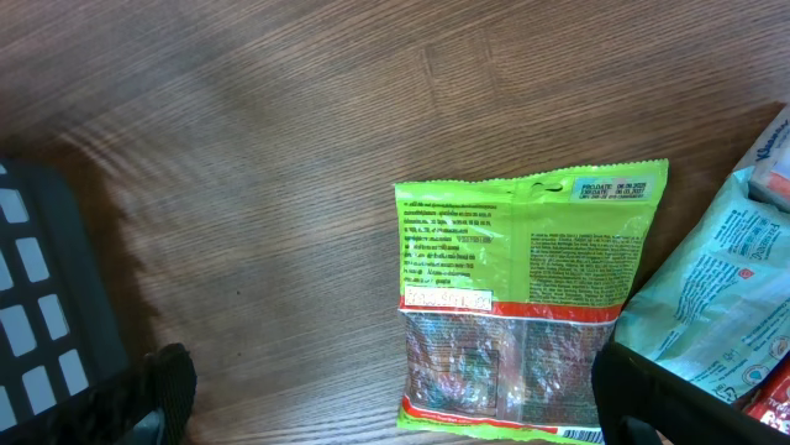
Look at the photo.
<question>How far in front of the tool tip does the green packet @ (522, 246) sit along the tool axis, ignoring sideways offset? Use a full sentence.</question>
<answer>The approach-axis offset between the TCP and the green packet @ (522, 246) is 12.0 cm.</answer>
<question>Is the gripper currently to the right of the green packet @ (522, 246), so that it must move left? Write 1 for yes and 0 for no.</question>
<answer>0</answer>
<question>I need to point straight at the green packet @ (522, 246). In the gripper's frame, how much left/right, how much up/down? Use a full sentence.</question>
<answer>To center the green packet @ (522, 246) on the tool axis, the gripper moves 6.9 cm right and 3.5 cm down.</answer>
